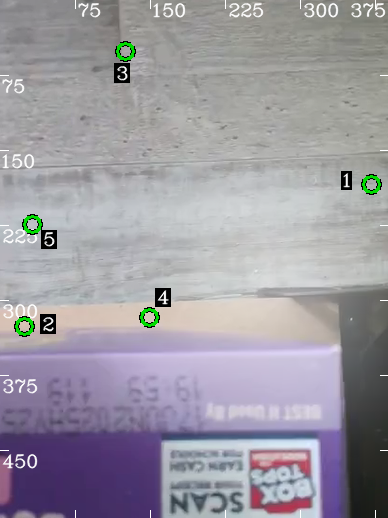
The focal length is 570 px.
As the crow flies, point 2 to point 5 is 9.7 centimetres.
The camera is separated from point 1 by 37.4 centimetres.
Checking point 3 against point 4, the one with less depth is point 4.
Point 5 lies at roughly 36.5 centimetres from the camera.
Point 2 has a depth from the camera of 28.7 centimetres.
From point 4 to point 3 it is 18.5 centimetres.
